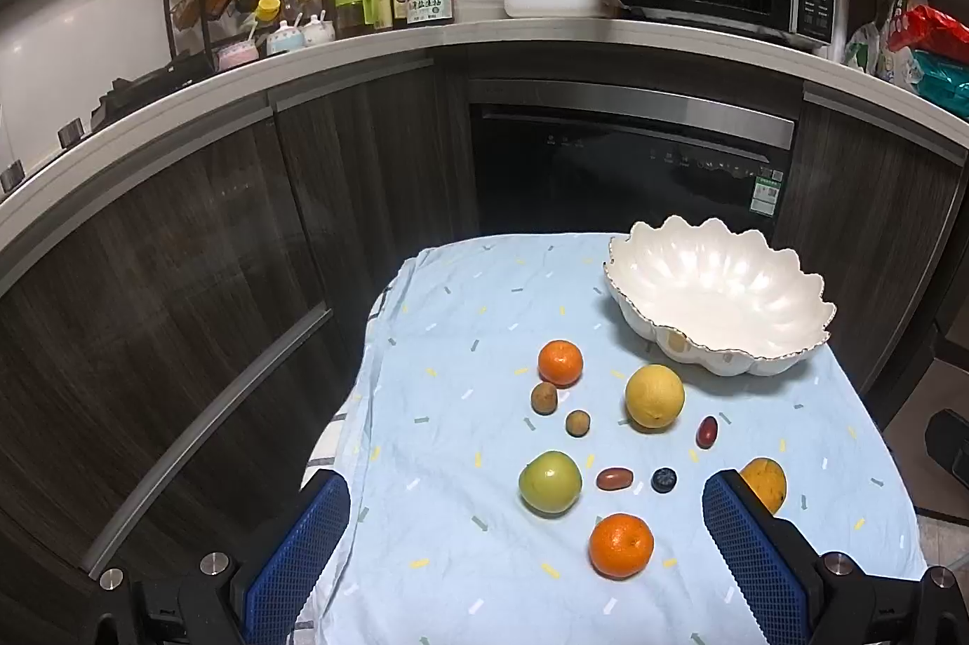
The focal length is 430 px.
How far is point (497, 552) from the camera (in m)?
0.301
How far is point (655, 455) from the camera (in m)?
0.364
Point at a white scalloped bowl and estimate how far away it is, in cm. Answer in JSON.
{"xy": [724, 302], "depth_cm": 51.3}
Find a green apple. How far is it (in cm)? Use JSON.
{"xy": [549, 479], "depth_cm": 30.4}
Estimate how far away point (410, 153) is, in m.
0.704
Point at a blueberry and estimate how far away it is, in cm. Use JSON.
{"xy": [665, 476], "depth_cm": 33.4}
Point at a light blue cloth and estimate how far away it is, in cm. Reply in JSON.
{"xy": [455, 603], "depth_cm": 26.9}
